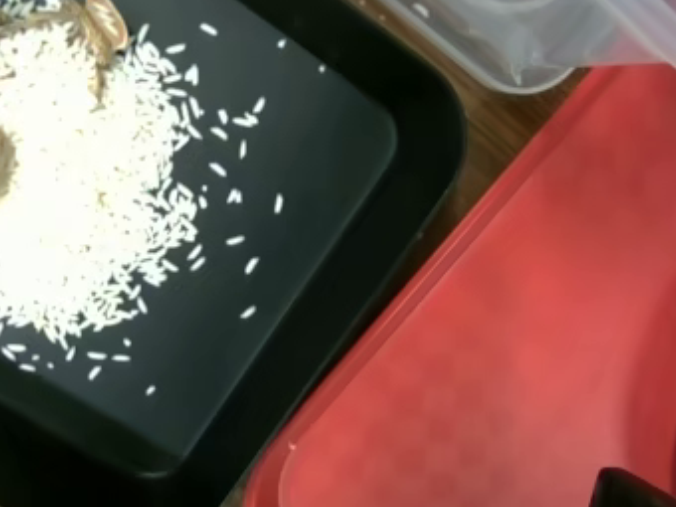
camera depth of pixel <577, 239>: 0.249 m
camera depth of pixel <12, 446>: 0.214 m
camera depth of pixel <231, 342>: 0.234 m
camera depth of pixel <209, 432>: 0.238 m
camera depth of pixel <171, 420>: 0.237 m
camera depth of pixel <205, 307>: 0.230 m
